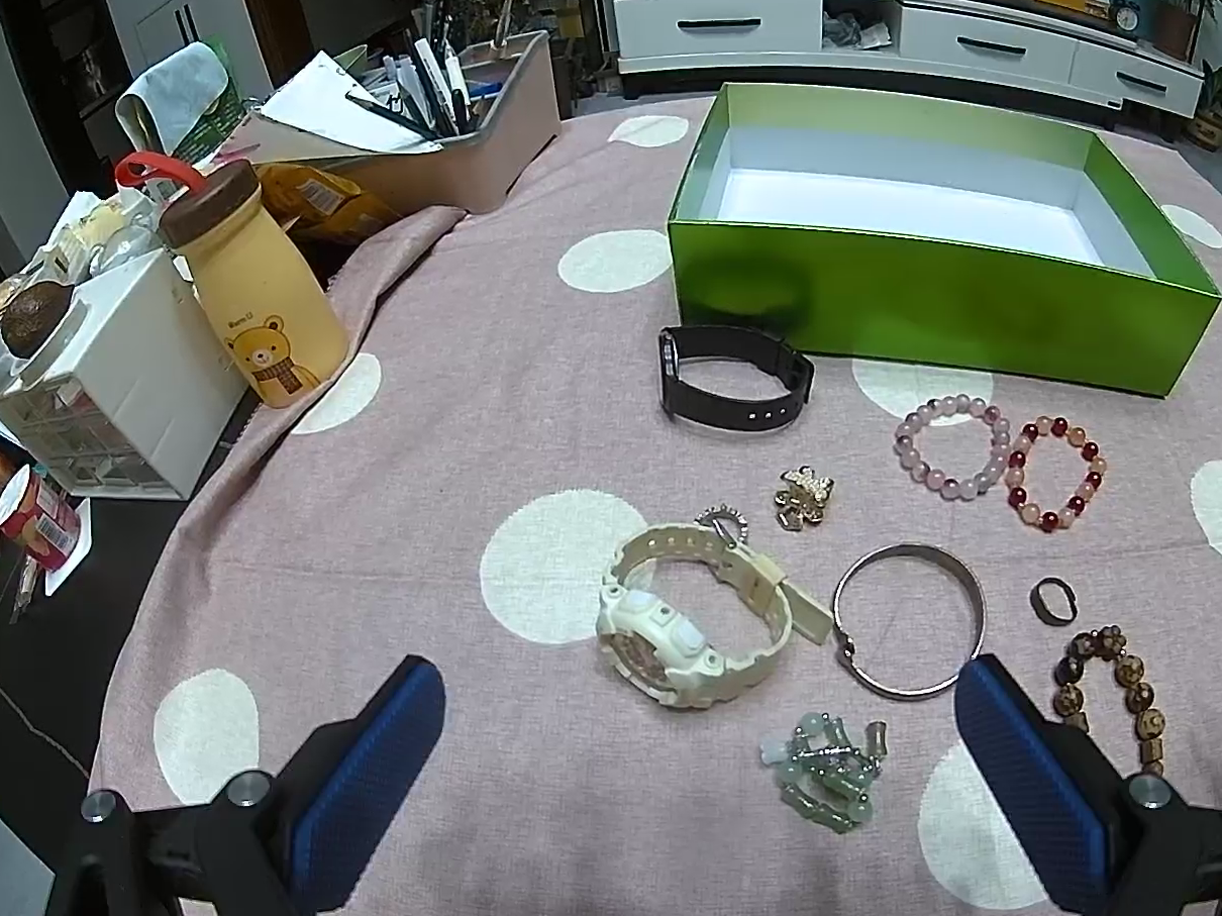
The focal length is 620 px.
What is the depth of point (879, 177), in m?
0.40
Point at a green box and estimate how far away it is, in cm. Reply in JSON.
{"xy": [940, 317], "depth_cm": 26.5}
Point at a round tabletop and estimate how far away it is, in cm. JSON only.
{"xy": [375, 489], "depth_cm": 26.8}
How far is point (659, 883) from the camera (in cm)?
16.8
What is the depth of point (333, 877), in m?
0.06
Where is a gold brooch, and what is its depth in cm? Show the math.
Position in the image: (806, 496)
Edges: (791, 531), (811, 469)
Span in pixels = √((811 - 791)² + (531 - 469)²) = 65 px
Actual span ≈ 2.6 cm
Depth = focal length × actual span / span in pixels = 620 × 2.6 / 65 = 24.8 cm
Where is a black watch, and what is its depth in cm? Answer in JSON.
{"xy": [733, 378], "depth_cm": 29.4}
